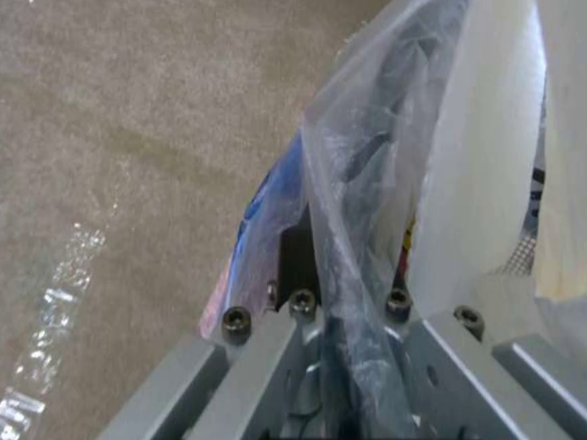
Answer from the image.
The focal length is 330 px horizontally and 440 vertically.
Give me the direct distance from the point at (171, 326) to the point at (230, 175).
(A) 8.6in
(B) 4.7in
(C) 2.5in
A
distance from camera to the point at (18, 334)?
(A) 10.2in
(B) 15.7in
B
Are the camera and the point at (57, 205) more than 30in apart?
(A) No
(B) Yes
A
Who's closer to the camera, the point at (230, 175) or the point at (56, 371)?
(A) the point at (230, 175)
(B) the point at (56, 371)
B
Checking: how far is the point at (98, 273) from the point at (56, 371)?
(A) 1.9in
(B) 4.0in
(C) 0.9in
B
